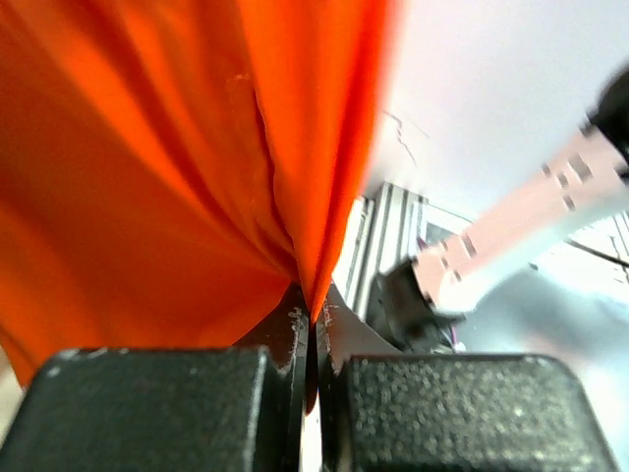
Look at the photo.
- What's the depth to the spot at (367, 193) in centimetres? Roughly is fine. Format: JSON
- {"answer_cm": 72}
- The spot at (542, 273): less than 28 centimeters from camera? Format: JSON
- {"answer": false}
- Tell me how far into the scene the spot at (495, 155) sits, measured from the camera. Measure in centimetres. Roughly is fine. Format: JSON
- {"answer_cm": 62}
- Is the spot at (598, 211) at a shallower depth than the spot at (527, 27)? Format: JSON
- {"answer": true}
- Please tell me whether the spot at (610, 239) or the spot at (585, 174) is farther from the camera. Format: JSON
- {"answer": "spot at (610, 239)"}
